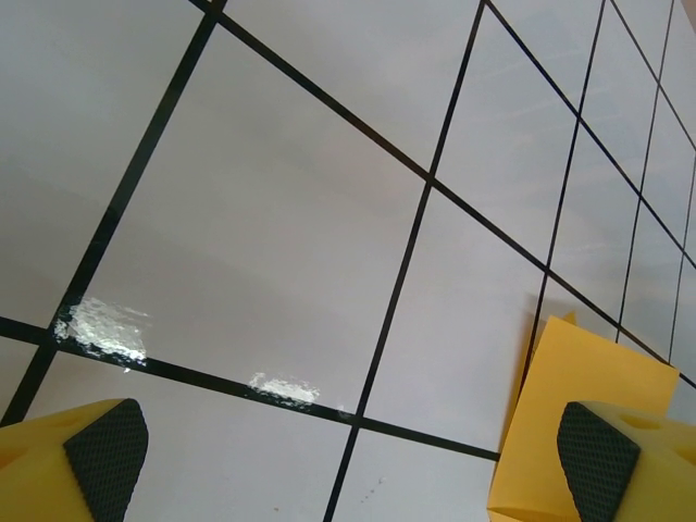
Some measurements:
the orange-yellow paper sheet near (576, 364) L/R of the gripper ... right
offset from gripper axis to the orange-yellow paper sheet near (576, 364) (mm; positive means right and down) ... [119, 75]
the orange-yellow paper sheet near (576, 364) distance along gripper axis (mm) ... 109
